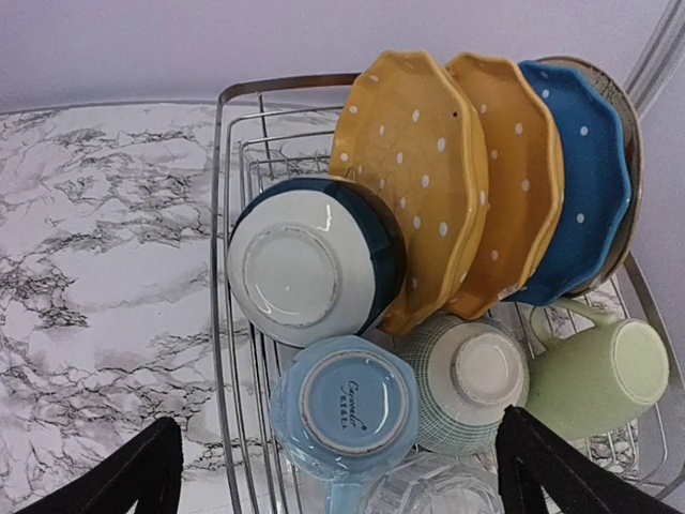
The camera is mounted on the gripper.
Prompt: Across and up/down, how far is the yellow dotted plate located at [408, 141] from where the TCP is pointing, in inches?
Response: right: 1.9, then up: 2.1

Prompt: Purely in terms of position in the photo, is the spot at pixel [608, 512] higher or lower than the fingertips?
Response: lower

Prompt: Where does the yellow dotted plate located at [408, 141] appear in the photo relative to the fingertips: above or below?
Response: above

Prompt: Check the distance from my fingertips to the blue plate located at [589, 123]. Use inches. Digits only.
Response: 10.0

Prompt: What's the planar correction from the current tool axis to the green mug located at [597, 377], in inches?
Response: right: 6.3, then down: 2.3

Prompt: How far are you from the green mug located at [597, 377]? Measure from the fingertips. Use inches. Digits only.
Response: 7.2

